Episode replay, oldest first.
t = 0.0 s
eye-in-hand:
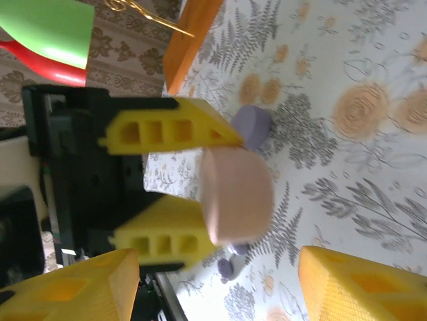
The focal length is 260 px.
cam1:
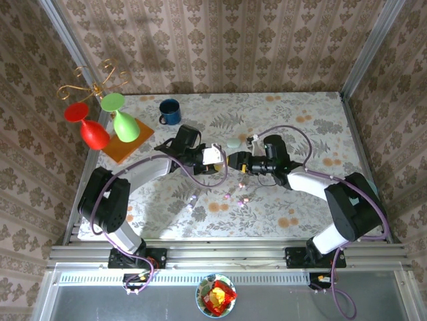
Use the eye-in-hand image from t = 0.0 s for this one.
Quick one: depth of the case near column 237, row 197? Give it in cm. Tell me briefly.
About 10.7 centimetres from the camera.

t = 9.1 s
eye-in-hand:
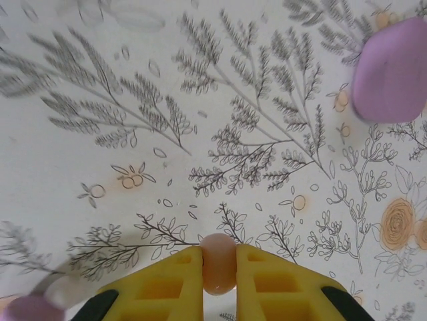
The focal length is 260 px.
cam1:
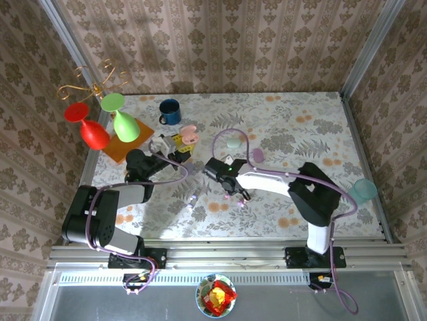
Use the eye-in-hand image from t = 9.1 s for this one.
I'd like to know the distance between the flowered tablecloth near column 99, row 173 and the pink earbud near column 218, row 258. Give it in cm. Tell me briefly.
About 6.1 centimetres.

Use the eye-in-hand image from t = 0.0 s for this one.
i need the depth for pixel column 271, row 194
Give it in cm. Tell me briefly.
Depth: 11.1 centimetres.

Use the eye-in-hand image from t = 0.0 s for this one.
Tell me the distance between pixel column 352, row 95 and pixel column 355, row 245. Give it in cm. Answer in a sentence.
I'd say 10.9 centimetres.

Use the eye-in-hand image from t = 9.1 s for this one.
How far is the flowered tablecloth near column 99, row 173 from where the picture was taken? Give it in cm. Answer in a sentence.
It's roughly 10.9 centimetres from the lens.

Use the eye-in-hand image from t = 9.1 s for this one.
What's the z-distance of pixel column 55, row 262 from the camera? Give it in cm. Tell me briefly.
Somewhere near 10.5 centimetres.

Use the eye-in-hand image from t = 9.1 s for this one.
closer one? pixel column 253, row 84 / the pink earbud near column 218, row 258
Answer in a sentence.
The pink earbud near column 218, row 258 is the nearer one.

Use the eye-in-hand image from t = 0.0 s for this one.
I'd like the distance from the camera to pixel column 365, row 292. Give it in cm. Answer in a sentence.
That's 6.1 centimetres.

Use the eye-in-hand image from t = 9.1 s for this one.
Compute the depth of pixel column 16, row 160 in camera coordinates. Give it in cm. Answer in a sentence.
It's 9.7 centimetres away.

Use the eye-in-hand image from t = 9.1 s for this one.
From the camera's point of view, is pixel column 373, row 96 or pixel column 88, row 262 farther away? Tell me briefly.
Farther: pixel column 373, row 96

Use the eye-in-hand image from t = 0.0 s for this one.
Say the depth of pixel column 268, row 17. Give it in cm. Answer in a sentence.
The camera is 29.9 centimetres from pixel column 268, row 17.

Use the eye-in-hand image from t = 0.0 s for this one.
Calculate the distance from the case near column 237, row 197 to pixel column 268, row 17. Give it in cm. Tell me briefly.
Approximately 26.8 centimetres.

